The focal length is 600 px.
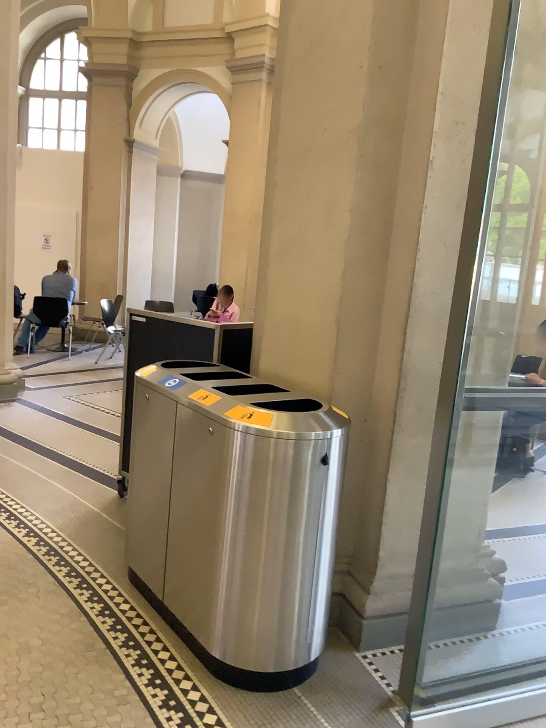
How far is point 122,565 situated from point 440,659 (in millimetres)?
1506

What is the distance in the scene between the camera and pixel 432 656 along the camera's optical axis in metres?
2.46

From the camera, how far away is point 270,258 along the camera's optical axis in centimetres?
284

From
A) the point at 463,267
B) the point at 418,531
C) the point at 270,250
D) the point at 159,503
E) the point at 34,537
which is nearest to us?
the point at 463,267

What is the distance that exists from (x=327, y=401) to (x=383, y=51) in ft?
4.59

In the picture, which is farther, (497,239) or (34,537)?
(34,537)

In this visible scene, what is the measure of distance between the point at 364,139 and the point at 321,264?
0.53m

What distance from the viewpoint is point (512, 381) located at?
239 cm

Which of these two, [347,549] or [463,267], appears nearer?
[463,267]

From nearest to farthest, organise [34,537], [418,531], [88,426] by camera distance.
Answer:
[418,531] → [34,537] → [88,426]

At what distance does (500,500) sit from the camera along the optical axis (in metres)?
4.28

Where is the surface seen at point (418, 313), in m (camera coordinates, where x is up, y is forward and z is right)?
(0.19, 2.39, 0.57)

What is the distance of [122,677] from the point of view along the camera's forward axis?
219 centimetres

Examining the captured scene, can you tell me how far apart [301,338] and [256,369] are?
58 cm

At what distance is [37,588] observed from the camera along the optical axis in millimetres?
2709

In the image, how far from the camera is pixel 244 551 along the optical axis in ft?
6.89

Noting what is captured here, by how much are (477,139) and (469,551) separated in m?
1.80

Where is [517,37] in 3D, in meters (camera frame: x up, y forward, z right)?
(1.21, 2.25, 0.91)

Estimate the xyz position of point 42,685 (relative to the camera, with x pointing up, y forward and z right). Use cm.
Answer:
(-114, 213, -81)

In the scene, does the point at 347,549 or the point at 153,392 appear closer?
the point at 153,392

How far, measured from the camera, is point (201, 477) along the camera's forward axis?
2.21m

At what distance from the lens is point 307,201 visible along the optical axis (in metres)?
2.65

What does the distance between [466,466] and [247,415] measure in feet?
3.67
